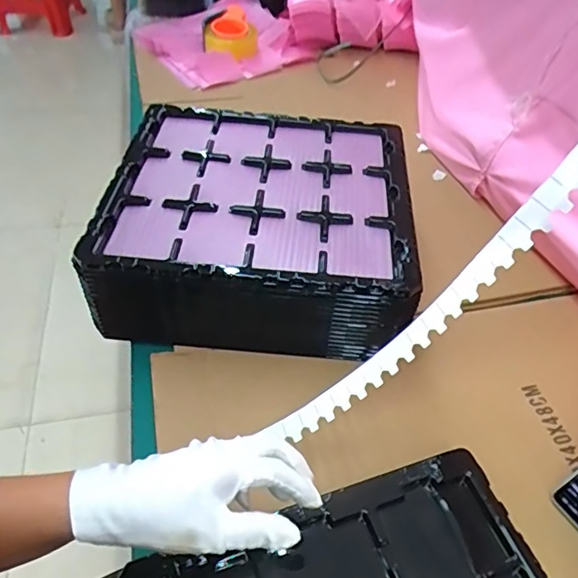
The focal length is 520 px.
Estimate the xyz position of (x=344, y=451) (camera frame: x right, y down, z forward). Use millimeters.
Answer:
(60, 179, 575)

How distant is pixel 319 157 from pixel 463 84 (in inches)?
12.42

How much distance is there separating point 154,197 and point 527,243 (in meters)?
0.43

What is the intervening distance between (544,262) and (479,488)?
396 millimetres

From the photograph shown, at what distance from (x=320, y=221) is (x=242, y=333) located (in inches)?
6.53

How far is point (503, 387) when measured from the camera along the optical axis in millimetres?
626

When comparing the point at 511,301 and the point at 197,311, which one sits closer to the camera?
the point at 197,311

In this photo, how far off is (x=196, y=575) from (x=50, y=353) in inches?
54.84

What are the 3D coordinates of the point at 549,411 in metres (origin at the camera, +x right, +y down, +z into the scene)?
(0.305, 0.144, 0.613)

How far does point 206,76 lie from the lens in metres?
1.10

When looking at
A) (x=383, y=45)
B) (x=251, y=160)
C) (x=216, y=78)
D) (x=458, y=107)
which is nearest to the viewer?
(x=251, y=160)

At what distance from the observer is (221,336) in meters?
0.63

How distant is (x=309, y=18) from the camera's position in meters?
1.20

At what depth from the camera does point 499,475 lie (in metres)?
0.56

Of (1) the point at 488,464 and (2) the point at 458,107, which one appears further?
(2) the point at 458,107

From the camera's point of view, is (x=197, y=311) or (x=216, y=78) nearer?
(x=197, y=311)

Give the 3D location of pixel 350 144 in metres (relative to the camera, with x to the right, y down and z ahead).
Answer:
(0.090, -0.211, 0.762)

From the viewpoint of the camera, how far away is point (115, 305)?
1.990ft

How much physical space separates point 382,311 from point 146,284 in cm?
26.4

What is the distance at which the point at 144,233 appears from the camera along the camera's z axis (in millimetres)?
601

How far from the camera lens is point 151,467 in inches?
14.91

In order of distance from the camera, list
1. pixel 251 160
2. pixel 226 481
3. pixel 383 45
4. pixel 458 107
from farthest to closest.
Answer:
1. pixel 383 45
2. pixel 458 107
3. pixel 251 160
4. pixel 226 481

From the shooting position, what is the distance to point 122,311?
61.1cm
